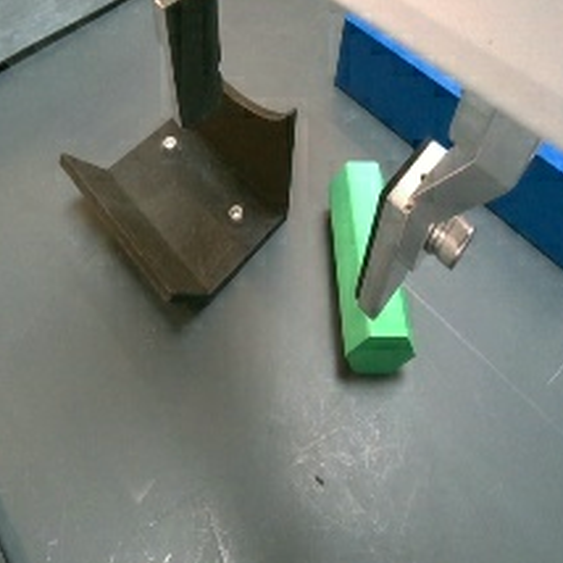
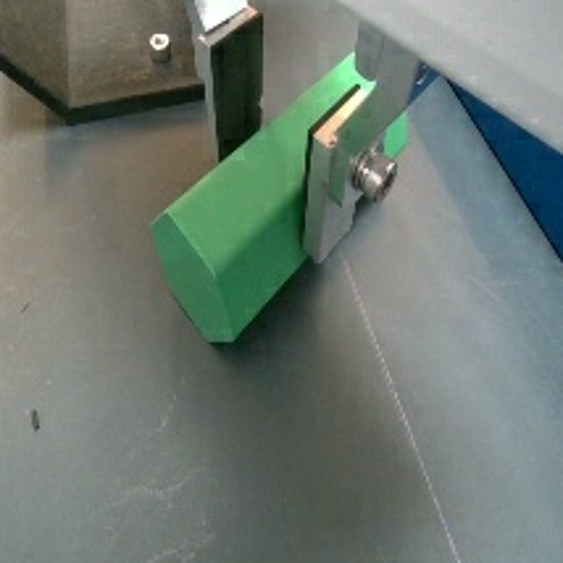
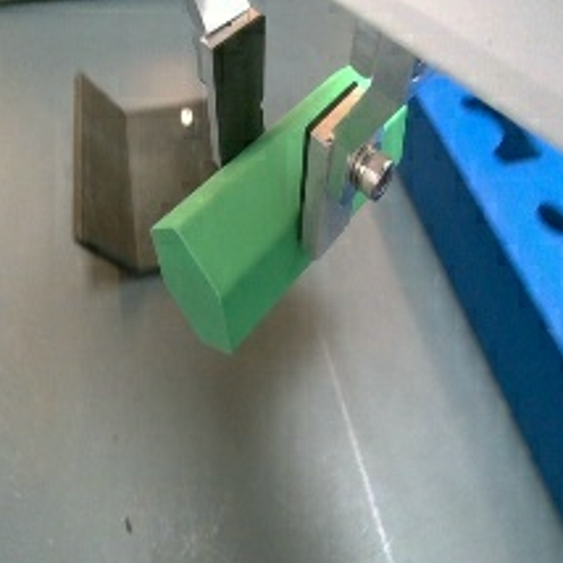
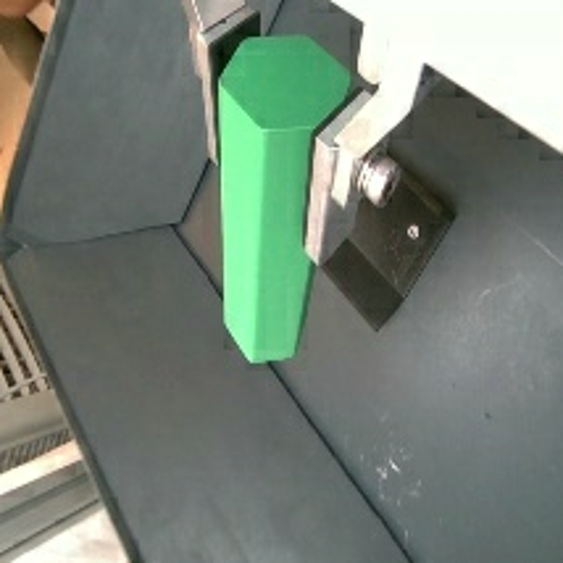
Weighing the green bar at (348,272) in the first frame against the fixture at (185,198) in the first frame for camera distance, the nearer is the green bar.
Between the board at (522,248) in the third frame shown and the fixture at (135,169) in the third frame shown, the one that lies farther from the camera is the fixture.
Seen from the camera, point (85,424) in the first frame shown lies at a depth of 9.1 in.
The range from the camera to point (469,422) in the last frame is 15.4 in.
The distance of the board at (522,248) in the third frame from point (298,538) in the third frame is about 6.3 in.
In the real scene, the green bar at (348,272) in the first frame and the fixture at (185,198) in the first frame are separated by 5.0 in, point to point.
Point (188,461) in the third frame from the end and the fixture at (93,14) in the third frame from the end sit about 7.3 in from each other.
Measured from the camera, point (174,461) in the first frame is 8.9 in away.
